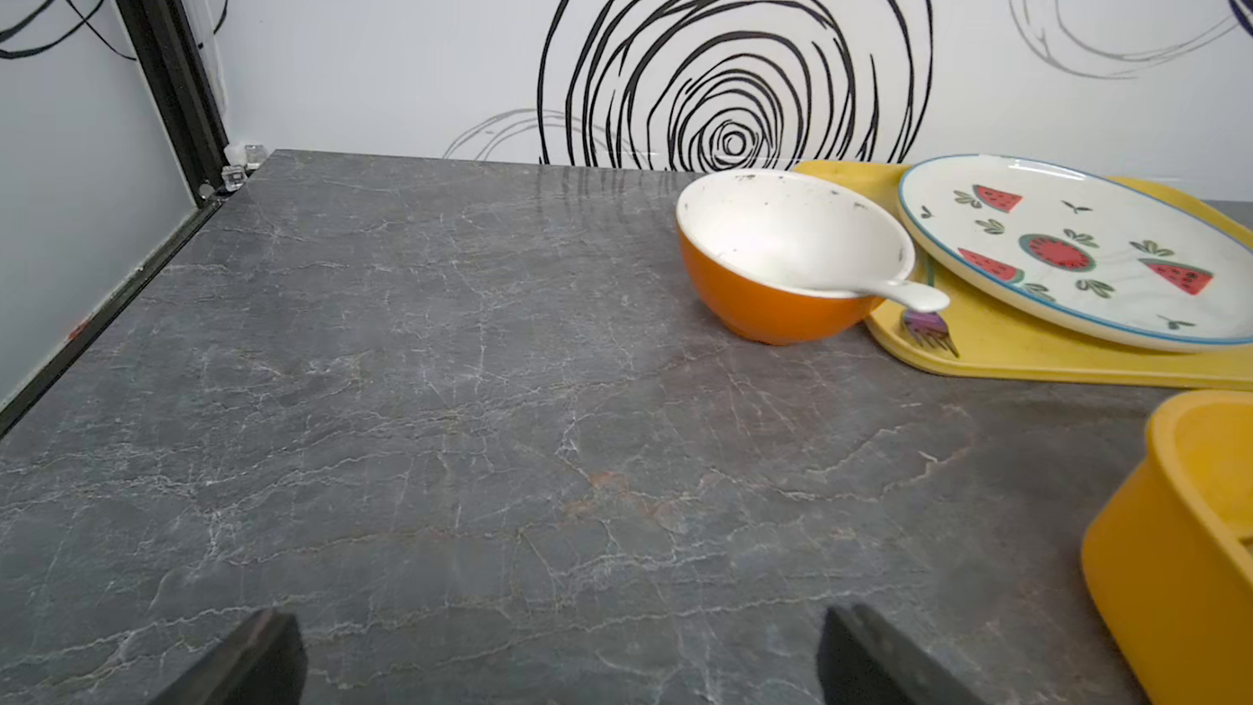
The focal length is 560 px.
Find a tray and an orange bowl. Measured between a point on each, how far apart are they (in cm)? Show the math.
Tray: at (1011, 346), depth ~ 30.8 cm
Orange bowl: at (772, 228), depth ~ 33.8 cm
Difference across the image ~ 13.6 cm
Depth difference = 33.8 - 30.8 = 3.0 cm
Total distance = sqrt(difference across the image**2 + depth difference**2) = sqrt(13.6**2 + 3.0**2) = 13.9 cm
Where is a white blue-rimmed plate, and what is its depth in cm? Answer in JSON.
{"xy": [1061, 242], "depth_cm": 37.6}
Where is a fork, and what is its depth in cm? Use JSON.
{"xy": [928, 329], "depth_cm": 30.8}
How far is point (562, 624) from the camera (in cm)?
19.6
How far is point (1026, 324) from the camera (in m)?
0.32
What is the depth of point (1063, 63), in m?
0.43
